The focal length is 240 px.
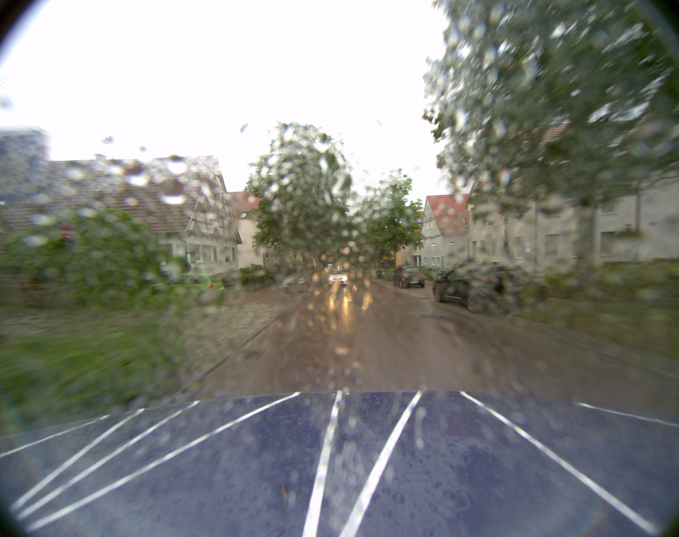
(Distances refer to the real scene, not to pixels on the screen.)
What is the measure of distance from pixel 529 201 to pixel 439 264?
2611 cm

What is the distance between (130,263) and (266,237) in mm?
12790

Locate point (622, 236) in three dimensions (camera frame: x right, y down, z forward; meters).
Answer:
(18.53, -2.25, 15.71)

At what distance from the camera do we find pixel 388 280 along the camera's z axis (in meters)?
22.2

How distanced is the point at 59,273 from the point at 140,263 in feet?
7.86

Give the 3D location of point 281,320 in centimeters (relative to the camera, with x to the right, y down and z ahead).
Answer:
(-202, 168, 810)

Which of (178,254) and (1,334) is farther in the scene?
(178,254)

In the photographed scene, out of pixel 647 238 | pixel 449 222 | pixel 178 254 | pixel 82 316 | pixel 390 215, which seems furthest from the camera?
pixel 449 222

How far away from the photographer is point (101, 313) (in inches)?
352

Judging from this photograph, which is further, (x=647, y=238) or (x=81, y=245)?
(x=647, y=238)

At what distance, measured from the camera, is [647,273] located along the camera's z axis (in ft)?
21.9

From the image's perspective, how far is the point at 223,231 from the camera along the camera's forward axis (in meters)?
20.7

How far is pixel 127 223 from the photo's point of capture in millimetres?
9761

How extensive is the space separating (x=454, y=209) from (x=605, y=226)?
647 inches

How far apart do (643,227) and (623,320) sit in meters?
9.68

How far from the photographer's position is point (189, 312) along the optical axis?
9.93 m

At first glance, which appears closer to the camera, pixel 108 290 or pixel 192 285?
pixel 108 290

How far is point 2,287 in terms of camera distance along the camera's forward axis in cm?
887

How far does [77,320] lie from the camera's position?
26.3 ft

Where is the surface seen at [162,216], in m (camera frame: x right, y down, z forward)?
(-11.73, -3.57, 15.67)

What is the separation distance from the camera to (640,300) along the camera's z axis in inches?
268

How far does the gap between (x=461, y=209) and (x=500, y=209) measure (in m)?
27.8

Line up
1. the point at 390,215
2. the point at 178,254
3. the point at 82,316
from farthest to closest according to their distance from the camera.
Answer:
the point at 390,215, the point at 178,254, the point at 82,316
